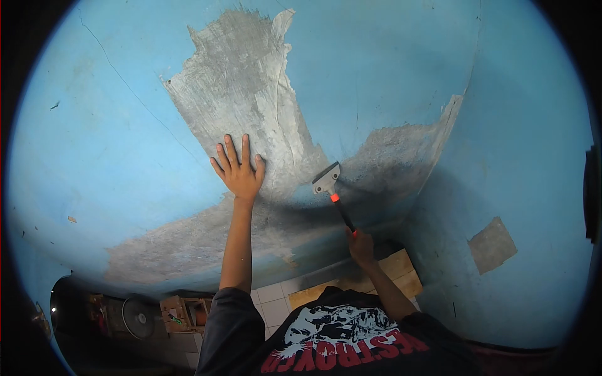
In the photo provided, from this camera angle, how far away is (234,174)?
0.430 m

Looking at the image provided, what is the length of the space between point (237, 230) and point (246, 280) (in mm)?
117

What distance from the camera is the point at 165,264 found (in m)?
0.793

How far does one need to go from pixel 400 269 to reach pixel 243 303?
4.615ft

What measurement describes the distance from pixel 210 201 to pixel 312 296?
1.196m

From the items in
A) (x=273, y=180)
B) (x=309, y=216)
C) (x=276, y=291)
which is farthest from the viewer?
(x=276, y=291)

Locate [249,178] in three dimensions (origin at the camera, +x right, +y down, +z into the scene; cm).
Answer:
(-13.1, -3.8, 44.4)

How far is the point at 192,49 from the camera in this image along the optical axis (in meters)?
0.196

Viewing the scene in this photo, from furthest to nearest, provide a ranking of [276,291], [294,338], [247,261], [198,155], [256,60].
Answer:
1. [276,291]
2. [247,261]
3. [198,155]
4. [294,338]
5. [256,60]

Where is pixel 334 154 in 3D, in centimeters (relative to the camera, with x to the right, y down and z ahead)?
(8.2, -11.0, 52.5)

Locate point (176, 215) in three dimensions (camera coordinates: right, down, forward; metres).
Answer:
(-0.402, 0.066, 0.509)

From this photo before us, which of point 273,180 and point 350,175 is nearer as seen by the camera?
point 273,180

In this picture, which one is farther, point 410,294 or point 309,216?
point 410,294

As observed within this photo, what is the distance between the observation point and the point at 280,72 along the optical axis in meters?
0.286

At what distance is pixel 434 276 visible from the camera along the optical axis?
1.135 m

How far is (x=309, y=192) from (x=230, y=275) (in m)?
0.372

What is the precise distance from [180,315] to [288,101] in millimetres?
1556

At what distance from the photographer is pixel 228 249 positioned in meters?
0.403

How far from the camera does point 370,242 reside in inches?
22.46

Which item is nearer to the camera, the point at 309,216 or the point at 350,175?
the point at 350,175

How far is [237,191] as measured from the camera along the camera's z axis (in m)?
0.470

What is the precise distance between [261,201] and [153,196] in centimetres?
33.6

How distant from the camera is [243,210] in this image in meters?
0.454
